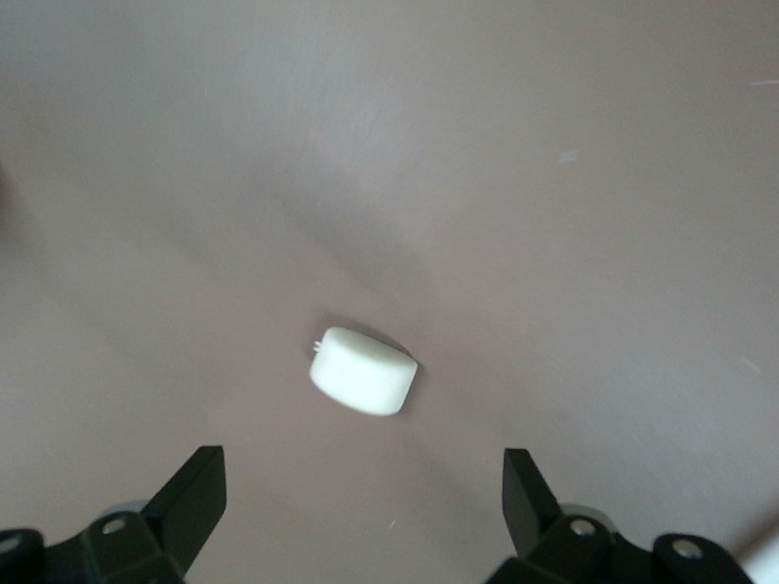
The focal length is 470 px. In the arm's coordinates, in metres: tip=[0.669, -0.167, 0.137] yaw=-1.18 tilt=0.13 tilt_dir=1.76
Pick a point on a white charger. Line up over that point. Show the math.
White charger: pixel (363, 371)
Going straight down, the gripper lands at: (400, 390)
Error right in the picture ≈ -0.021 m
Error up in the picture ≈ 0.013 m
Picture right, in the arm's axes = (cos(yaw), sin(yaw)) = (cos(-1.18), sin(-1.18)) = (0.381, -0.925)
Picture up, in the arm's axes = (-sin(yaw), cos(yaw)) = (0.925, 0.381)
Move = error right × picture right + error up × picture up = -0.021 × (0.381, -0.925) + 0.013 × (0.925, 0.381) = (0.004, 0.024) m
Target = tip + move = (0.669, -0.167) + (0.004, 0.024) = (0.673, -0.143) m
Distance to move = √(0.004² + 0.024²) = 0.024 m
Lined up already (within 0.02 m)? 0.024 ≥ 0.02, so no
